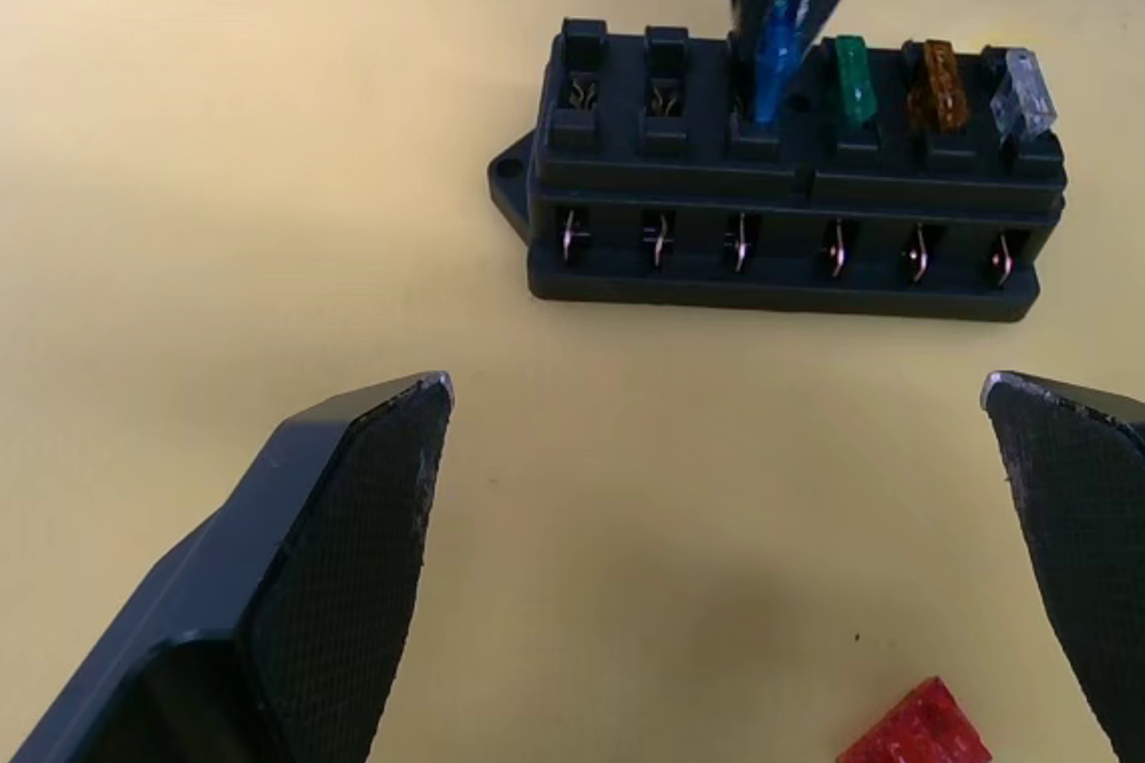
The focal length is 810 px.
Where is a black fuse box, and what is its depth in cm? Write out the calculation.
Location: (646, 192)
Endpoints: (500, 156), (1065, 184)
Size in the image = sqrt((1065 - 500)^2 + (184 - 156)^2) = 566 px
True size: about 11.1 cm
Distance from the camera = focal length * true size / size in the image = 810 * 11.1 / 566 = 15.9 cm
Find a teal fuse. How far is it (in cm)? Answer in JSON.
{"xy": [852, 51], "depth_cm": 15.1}
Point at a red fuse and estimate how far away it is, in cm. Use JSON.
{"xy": [922, 755], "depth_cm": 11.3}
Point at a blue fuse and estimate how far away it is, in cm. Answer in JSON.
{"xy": [1021, 105], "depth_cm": 14.4}
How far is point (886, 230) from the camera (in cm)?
15.1
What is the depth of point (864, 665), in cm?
12.0
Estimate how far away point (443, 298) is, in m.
0.160
